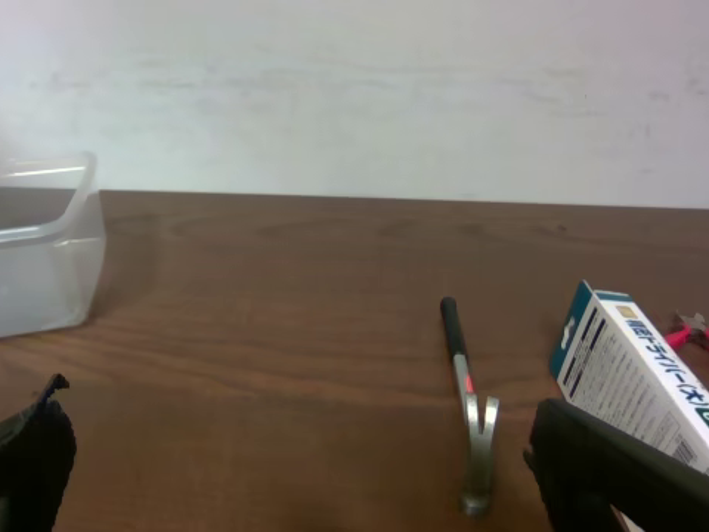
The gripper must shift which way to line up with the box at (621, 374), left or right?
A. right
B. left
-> A
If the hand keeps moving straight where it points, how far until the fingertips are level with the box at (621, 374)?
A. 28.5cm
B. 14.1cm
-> B
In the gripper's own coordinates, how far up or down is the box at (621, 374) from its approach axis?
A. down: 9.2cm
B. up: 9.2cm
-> A
